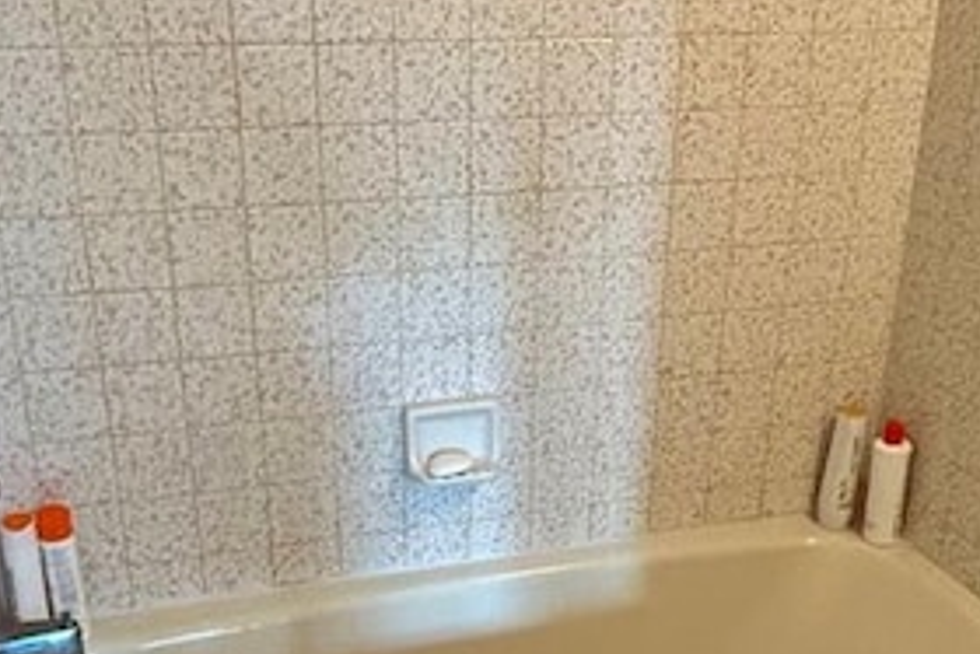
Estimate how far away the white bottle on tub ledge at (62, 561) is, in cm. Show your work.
Edges: (53, 500), (66, 621)
Physical size ≈ 16.6 cm
Apparent size = √((66 - 53)² + (621 - 500)²) = 122 px
Focal length ≈ 1170 px
Distance from the camera = focal length · physical size / apparent size = 1170 · 16.6 / 122 = 159.2 cm
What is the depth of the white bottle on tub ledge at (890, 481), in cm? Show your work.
Edges: (897, 418), (879, 544)
Physical size ≈ 20.9 cm
Apparent size = √((897 - 879)² + (544 - 418)²) = 127 px
Distance from the camera = focal length · physical size / apparent size = 1170 · 20.9 / 127 = 192.5 cm
